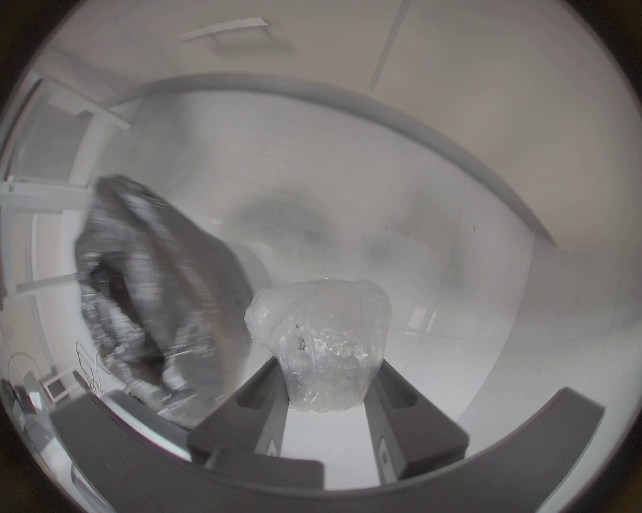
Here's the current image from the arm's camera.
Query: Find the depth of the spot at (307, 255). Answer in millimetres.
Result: 356 millimetres.
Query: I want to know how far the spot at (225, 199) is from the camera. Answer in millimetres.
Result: 333 millimetres.
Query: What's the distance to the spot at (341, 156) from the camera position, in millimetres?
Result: 341 millimetres.
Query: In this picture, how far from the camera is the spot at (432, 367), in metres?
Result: 0.404 metres.
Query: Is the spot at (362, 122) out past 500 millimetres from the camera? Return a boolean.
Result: False
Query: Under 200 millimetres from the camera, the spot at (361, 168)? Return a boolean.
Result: False
